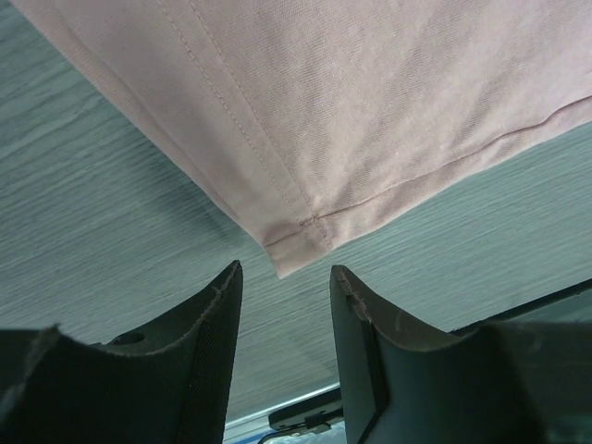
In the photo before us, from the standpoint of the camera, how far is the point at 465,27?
10.7 centimetres

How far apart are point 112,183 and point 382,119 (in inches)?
3.70

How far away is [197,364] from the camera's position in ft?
0.237

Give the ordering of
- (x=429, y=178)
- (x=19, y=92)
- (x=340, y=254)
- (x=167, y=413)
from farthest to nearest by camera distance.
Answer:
(x=340, y=254)
(x=429, y=178)
(x=19, y=92)
(x=167, y=413)

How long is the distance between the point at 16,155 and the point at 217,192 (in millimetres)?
61

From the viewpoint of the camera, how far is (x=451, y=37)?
0.108 metres

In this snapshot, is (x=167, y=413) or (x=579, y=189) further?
(x=579, y=189)

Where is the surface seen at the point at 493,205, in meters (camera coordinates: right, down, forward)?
(0.096, -0.009, 0.177)

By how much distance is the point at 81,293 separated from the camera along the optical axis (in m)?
0.157

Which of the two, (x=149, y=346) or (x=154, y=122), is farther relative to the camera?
(x=154, y=122)

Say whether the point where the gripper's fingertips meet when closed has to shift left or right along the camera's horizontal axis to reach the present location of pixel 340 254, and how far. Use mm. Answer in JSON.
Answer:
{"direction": "right", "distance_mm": 25}

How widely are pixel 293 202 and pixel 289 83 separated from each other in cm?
4.9

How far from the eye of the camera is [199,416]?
74 millimetres

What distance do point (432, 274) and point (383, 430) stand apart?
15.5 centimetres

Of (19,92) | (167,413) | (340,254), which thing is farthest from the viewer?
(340,254)

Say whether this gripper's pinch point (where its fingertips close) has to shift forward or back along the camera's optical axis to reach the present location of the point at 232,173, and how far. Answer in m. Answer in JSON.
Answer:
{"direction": "back", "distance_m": 0.022}

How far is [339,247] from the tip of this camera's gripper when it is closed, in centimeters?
3.5

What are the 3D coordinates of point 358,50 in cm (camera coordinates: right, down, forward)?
(1.8, -5.1, 10.5)

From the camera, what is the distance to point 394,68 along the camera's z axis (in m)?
0.112

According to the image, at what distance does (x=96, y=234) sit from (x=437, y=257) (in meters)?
0.167

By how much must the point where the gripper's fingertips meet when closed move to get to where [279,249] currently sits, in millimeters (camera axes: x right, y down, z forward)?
(-4, -7, 12)

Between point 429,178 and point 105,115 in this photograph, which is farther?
point 429,178

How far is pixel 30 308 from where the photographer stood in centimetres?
15.6

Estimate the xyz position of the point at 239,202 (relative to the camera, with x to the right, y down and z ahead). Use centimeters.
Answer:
(-2.2, -0.8, 13.8)

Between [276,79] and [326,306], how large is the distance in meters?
0.142

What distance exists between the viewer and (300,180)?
137 millimetres

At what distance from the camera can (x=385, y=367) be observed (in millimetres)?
63
